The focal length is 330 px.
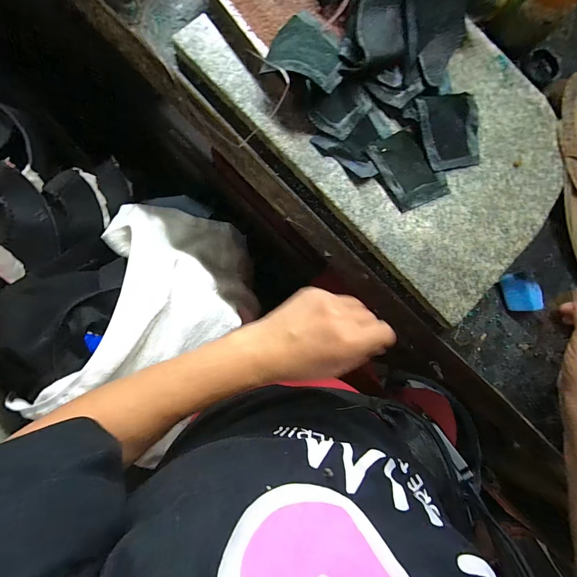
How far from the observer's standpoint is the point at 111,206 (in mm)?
478

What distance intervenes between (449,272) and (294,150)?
20.0 centimetres

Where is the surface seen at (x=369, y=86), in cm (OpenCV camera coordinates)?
(8.3, -20.8, 33.6)

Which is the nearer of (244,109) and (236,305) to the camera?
(244,109)

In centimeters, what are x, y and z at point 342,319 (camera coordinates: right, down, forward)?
(4.4, 2.6, 26.8)

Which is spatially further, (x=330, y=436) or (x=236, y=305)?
(x=236, y=305)

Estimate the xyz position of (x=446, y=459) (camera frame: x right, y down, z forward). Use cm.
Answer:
(18.1, 19.5, 37.1)

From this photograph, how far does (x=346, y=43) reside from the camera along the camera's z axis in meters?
0.31

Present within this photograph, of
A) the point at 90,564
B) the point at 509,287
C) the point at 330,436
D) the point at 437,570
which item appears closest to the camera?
the point at 90,564

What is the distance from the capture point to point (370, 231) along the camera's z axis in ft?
1.06

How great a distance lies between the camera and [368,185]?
1.083ft

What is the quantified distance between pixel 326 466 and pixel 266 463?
0.160ft

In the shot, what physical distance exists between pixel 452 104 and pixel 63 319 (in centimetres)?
48.3

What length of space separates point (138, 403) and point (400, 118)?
1.217ft

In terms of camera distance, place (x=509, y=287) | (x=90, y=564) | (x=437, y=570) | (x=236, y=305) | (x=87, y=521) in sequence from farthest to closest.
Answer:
(x=236, y=305) → (x=509, y=287) → (x=437, y=570) → (x=87, y=521) → (x=90, y=564)

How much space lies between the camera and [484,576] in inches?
8.22

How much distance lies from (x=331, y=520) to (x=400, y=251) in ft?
0.78

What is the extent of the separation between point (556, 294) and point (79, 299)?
1.748ft

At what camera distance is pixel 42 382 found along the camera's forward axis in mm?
375

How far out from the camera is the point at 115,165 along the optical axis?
47.0 cm

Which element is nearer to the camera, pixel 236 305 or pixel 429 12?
pixel 429 12

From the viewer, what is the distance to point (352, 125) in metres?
0.33

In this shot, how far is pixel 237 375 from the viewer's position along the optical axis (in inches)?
10.60
